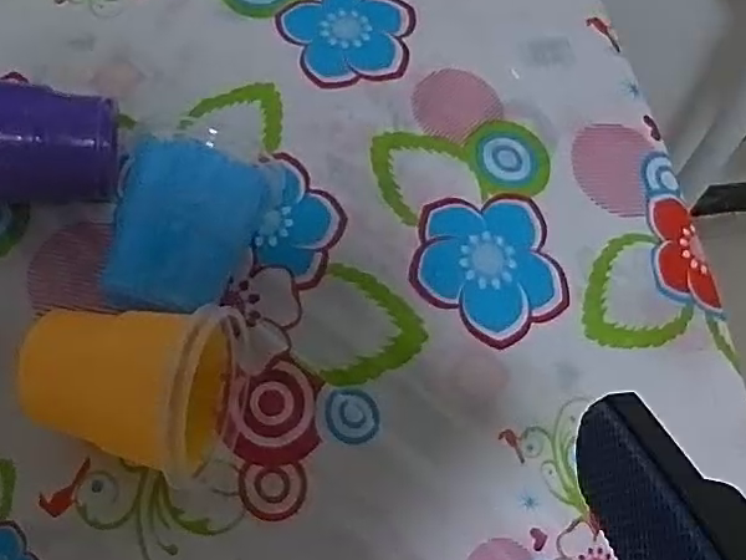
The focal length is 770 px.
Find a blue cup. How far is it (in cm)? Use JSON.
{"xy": [185, 220], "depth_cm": 33.0}
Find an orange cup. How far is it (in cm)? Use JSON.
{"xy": [121, 385], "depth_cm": 28.0}
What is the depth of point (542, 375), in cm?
33.6
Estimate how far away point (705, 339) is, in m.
0.340
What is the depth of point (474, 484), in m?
0.309
